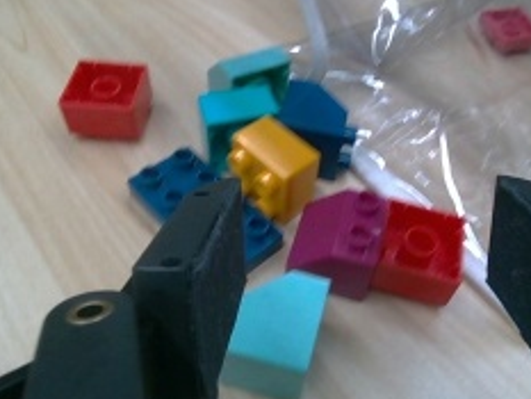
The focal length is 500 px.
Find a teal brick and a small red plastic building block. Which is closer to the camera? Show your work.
Teal brick: pixel (283, 308), depth ~ 15.4 cm
Small red plastic building block: pixel (105, 99), depth ~ 22.0 cm
Depths: 15.4 < 22.0
Closer to the camera: teal brick
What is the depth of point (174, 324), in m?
0.067
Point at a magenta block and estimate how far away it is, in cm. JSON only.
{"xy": [336, 249], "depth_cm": 17.4}
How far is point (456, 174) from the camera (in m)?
0.244
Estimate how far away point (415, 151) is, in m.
0.251
